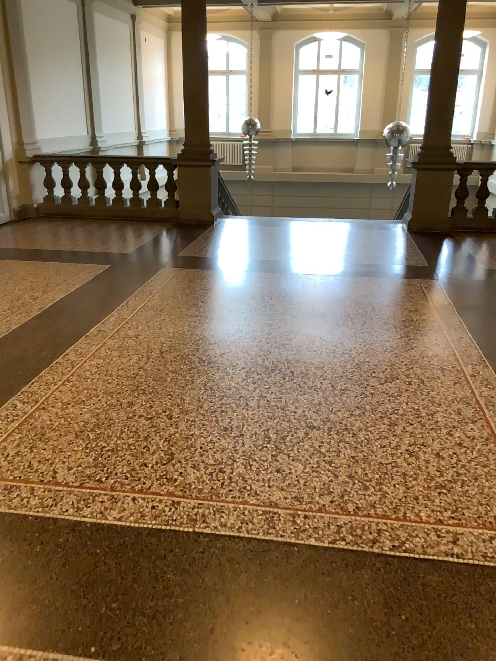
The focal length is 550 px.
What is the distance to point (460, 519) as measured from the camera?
2.14m

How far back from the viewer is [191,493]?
2.27 meters

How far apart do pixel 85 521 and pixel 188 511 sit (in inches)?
15.6

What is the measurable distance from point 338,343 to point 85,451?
76.0 inches

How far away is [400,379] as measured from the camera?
3.29 meters

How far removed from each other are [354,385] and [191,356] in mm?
1061

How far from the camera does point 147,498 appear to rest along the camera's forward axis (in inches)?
88.2

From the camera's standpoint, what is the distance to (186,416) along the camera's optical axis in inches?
113

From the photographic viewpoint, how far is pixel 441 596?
70.8 inches

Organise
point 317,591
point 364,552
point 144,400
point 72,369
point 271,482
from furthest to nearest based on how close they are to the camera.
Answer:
point 72,369 → point 144,400 → point 271,482 → point 364,552 → point 317,591

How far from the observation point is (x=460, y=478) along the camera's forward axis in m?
2.38

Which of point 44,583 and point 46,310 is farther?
point 46,310

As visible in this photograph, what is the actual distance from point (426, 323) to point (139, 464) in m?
2.62

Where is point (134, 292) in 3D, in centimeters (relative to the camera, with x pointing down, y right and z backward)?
(-28, -98, -480)

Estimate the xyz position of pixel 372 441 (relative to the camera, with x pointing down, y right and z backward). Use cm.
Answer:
(57, 60, -265)

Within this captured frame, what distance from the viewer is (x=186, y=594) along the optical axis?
179 cm

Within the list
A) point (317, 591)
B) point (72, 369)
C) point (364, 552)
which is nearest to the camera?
point (317, 591)

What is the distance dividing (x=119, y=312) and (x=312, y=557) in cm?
283

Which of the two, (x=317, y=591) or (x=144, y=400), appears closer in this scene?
(x=317, y=591)

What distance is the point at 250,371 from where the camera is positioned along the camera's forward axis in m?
3.38

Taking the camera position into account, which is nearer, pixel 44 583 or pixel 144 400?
pixel 44 583

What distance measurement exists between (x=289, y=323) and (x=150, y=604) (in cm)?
267

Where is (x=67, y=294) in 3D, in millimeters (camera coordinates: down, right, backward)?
(-248, -1545, -4723)
